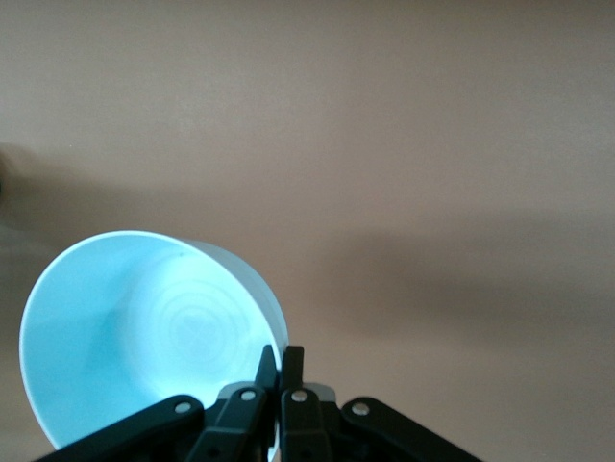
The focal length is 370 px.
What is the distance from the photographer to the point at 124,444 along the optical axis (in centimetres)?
9.4

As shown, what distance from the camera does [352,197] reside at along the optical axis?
430 mm

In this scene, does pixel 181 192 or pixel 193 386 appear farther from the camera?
pixel 181 192

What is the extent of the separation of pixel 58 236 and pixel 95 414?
0.426 meters

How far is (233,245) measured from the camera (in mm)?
467

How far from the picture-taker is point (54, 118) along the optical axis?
0.476 metres

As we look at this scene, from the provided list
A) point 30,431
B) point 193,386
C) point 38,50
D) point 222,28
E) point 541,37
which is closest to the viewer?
point 193,386

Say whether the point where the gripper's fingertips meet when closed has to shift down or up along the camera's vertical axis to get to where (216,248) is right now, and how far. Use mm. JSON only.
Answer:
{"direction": "up", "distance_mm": 53}

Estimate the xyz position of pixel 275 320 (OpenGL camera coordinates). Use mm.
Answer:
(-14, -36, -154)

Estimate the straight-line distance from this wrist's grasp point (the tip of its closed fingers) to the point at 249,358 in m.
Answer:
0.036

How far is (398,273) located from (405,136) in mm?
157

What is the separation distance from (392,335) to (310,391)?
359 mm

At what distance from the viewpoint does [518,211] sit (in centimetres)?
40.2

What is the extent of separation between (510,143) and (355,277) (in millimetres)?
224

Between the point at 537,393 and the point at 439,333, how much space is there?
135 millimetres

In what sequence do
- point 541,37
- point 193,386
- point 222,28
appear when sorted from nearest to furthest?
1. point 193,386
2. point 541,37
3. point 222,28

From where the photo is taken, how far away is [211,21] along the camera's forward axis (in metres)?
0.418

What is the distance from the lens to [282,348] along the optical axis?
0.494ft

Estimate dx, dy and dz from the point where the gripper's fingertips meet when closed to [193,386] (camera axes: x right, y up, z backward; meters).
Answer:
(-0.052, -0.023, -0.035)

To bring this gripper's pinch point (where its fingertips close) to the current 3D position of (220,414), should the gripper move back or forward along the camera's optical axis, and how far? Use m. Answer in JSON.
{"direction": "back", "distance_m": 0.054}

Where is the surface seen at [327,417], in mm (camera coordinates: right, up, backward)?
(5, -57, -113)

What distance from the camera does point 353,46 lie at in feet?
1.306

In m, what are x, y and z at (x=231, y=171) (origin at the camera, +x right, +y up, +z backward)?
(-0.095, 0.073, -0.448)

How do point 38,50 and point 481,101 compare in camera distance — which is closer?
point 481,101

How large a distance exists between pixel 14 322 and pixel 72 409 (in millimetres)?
513

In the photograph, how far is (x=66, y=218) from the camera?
502 mm

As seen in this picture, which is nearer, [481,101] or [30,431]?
[481,101]
